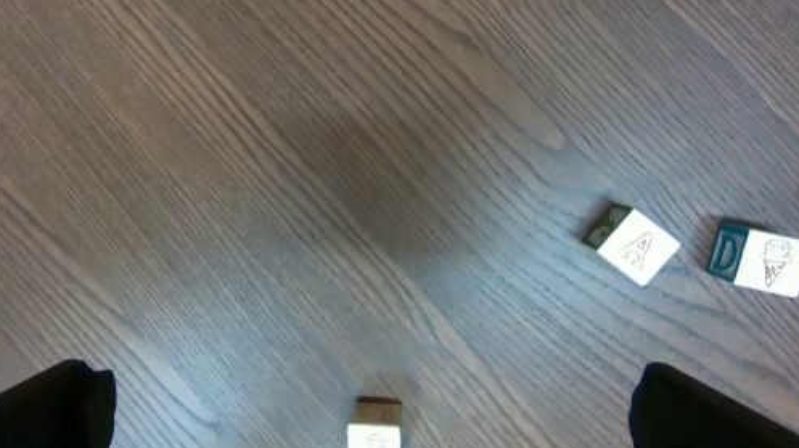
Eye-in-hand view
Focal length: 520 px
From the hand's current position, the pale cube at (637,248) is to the right.
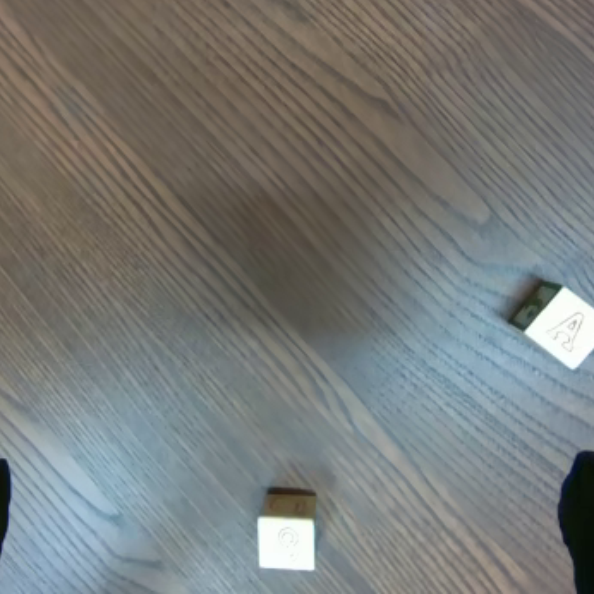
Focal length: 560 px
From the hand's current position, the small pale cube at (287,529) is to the right.
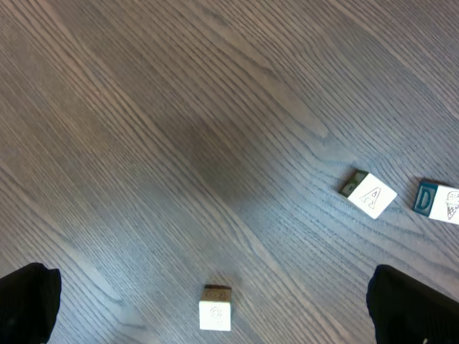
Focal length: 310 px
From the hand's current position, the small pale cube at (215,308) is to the right.
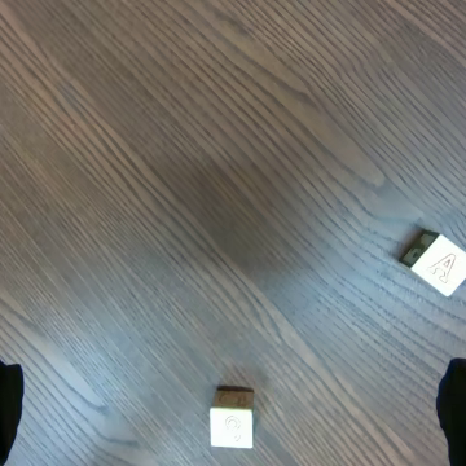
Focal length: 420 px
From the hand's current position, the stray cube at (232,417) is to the right.
